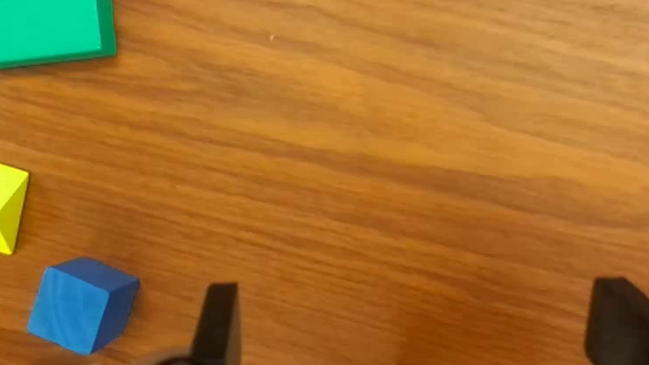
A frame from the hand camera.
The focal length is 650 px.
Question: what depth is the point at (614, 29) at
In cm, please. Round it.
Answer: 25 centimetres

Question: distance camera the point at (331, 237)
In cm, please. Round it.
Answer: 27 centimetres

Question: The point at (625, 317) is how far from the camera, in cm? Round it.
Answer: 14 centimetres

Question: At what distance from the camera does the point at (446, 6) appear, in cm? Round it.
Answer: 26 centimetres

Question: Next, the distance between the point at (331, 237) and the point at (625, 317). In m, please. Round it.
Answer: 0.14 metres

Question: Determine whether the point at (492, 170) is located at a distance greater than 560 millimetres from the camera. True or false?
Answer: false

